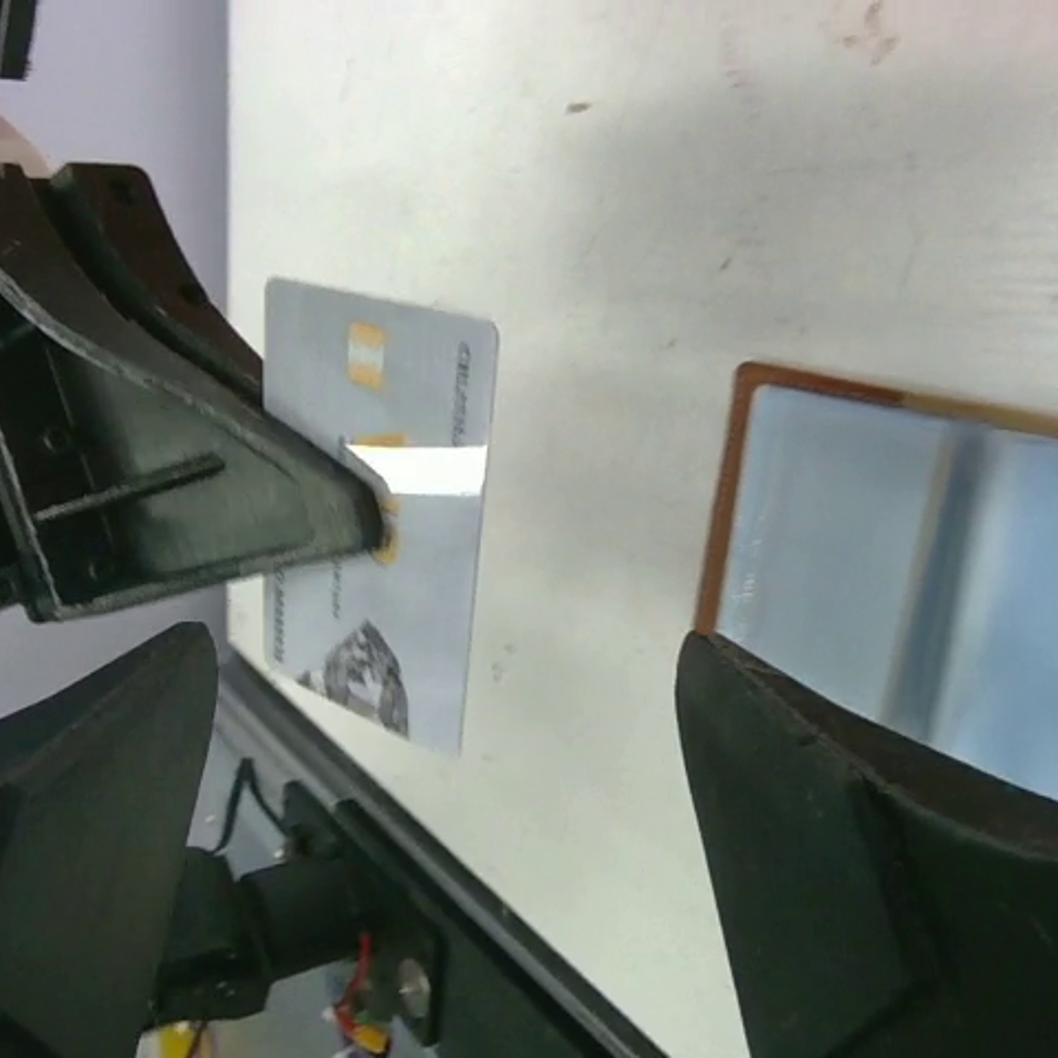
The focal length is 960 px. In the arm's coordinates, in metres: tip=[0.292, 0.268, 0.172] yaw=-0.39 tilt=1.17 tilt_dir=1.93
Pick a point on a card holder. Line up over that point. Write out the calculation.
Card holder: pixel (1056, 589)
Where the gripper would land: (1003, 557)
Error right in the picture: about 0.014 m
Error up in the picture: about -0.006 m
Picture right, in the arm's axes = (cos(yaw), sin(yaw)) = (cos(-0.39), sin(-0.39)) = (0.925, -0.380)
Picture up, in the arm's axes = (-sin(yaw), cos(yaw)) = (0.380, 0.925)
Move = error right * picture right + error up * picture up = 0.014 * (0.925, -0.380) + (-0.006) * (0.380, 0.925) = (0.011, -0.011) m
New position = tip + move = (0.292, 0.268) + (0.011, -0.011) = (0.303, 0.257) m
Distance to move = sqrt(0.011^2 + (-0.011)^2) = 0.016 m
Lined up to begin with (within 0.02 m)? 0.016 < 0.02, so yes
